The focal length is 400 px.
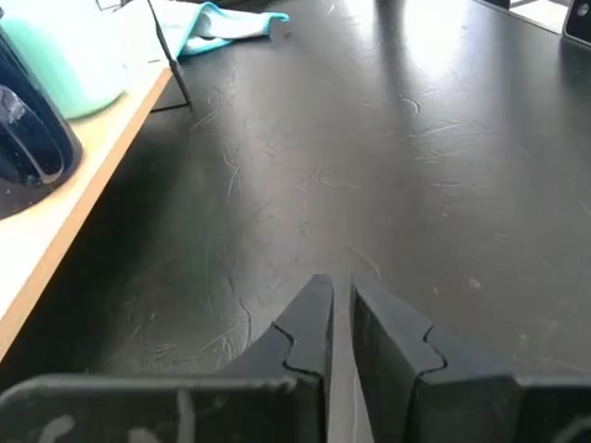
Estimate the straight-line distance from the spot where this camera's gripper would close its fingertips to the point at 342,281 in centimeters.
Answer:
9.9

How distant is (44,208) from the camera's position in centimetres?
24.4

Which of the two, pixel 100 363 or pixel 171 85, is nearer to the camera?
pixel 100 363

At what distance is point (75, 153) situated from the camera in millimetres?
261

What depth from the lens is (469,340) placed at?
0.557ft

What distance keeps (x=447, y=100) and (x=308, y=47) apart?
20.1 cm

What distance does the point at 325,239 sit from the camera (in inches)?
9.14

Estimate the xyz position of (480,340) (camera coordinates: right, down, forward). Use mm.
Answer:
(80, 51, 169)

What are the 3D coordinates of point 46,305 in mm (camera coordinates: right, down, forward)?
(-151, 51, 242)

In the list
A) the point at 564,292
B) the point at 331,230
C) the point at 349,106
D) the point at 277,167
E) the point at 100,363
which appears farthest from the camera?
the point at 349,106

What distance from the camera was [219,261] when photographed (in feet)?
0.777

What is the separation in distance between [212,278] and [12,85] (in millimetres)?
150

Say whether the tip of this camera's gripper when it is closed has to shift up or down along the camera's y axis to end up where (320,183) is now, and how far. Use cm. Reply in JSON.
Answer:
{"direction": "up", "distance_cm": 4.5}

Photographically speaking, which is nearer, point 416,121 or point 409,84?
point 416,121

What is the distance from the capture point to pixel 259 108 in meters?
0.370

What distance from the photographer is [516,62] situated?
1.100ft

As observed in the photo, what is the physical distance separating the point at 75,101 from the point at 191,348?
0.736ft

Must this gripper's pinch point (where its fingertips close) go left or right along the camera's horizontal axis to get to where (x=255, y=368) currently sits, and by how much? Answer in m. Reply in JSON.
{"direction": "left", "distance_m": 0.019}

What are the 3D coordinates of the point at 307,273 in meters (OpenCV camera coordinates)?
(0.006, 0.028, 0.216)

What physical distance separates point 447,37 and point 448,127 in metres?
0.168

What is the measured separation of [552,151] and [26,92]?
31.4cm

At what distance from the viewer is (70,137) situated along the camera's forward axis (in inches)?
10.14

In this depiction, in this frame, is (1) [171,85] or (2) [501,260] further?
(1) [171,85]

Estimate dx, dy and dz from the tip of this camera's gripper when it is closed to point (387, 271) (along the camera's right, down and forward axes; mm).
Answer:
(35, 6, 96)

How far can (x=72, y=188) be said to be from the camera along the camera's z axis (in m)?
0.254

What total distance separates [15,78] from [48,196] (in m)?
0.071

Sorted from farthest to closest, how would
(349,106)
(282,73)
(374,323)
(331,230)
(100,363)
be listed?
(282,73) > (349,106) > (331,230) > (100,363) > (374,323)
